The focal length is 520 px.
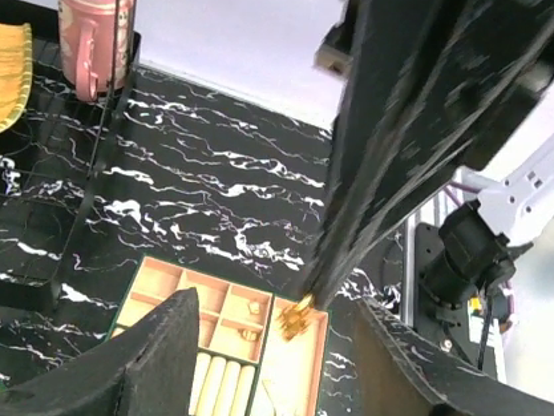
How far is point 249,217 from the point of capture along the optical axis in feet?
2.134

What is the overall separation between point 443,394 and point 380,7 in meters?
0.099

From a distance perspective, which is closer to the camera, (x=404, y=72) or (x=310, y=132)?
(x=404, y=72)

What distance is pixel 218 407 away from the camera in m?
0.470

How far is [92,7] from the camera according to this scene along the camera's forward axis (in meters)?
0.592

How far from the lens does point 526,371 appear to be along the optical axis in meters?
0.613

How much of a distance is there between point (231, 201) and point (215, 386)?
25.1 cm

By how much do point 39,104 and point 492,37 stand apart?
2.160 ft

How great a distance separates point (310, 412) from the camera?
0.497m

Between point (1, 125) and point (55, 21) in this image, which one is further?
point (55, 21)

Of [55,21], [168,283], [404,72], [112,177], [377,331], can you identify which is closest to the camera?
[377,331]

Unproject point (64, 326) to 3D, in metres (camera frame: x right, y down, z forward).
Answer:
(-0.208, 0.116, 0.500)

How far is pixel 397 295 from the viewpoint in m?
0.636

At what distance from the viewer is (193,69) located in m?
0.805

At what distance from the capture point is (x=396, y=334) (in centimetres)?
10.6

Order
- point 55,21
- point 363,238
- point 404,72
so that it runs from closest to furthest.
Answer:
point 404,72, point 363,238, point 55,21

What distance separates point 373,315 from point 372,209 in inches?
1.83

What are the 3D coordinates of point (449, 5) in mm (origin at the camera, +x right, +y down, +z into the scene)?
(43, -50, 130)

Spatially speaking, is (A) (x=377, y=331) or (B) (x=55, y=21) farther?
(B) (x=55, y=21)

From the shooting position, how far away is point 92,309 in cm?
51.9

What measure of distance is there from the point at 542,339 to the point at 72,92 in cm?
70.0

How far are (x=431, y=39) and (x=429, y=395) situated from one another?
0.095 metres

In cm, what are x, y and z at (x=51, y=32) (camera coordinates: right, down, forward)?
(-31.4, -24.3, 73.4)
